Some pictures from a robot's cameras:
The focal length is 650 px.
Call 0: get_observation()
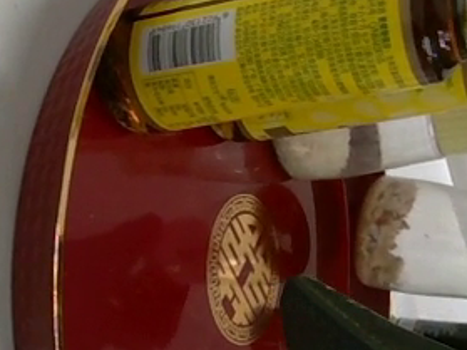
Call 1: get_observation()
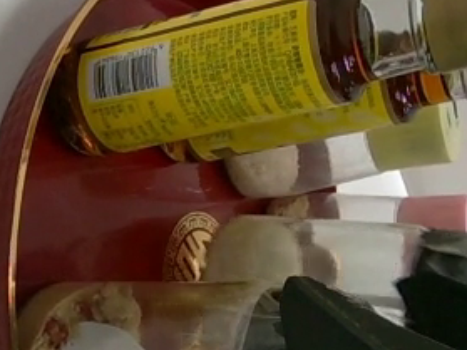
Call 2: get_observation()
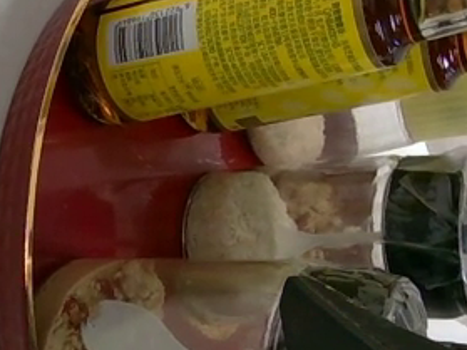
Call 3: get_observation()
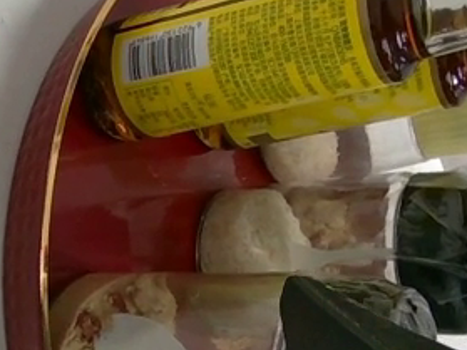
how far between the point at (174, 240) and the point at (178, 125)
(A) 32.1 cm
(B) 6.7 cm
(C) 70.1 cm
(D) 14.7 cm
B
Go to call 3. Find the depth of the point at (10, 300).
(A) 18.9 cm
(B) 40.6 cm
A
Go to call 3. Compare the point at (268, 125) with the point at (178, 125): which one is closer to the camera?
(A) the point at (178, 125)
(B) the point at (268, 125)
A
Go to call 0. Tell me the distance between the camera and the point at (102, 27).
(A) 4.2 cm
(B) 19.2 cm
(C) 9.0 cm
B
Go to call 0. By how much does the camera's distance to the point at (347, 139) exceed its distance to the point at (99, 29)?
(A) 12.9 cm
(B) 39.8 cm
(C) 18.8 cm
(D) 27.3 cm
A
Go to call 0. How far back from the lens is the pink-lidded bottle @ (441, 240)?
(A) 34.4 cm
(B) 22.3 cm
A
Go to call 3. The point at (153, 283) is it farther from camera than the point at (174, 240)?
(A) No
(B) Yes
A
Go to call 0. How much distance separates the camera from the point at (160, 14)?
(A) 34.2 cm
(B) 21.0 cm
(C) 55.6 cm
B
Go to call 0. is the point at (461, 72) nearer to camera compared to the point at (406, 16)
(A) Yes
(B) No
B
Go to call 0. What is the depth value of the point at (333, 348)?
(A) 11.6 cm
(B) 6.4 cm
A
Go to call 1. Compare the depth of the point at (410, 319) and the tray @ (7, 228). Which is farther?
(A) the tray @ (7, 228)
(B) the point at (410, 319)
B
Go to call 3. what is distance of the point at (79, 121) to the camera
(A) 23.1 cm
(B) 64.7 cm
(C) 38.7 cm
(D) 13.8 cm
A
